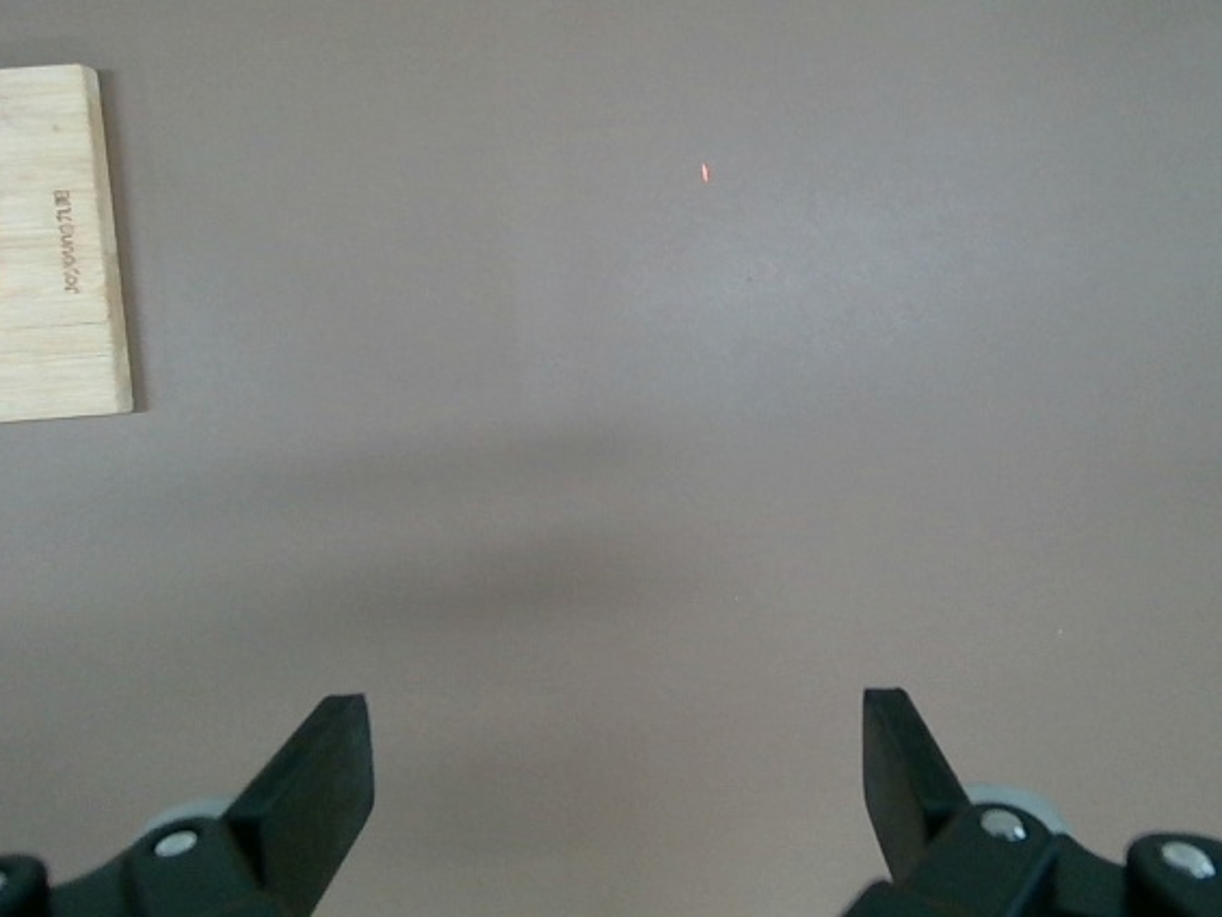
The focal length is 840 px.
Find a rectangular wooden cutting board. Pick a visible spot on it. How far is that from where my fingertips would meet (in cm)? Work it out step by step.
Where the fingertips would meet: at (618, 706), depth ≈ 16.4 cm
Rectangular wooden cutting board: at (50, 316), depth ≈ 56.9 cm
Ahead = object depth − fingertip depth = 56.9 − 16.4 = 40.5 cm
Right of the fingertips ≈ -41.7 cm
Down from the fingertips ≈ -11.8 cm
Total distance = √(ahead² + right² + down²) = √(40.5² + (-41.7)² + (-11.8)²) = 59.3 cm
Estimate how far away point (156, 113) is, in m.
0.58
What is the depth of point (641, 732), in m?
0.61
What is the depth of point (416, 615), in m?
0.60
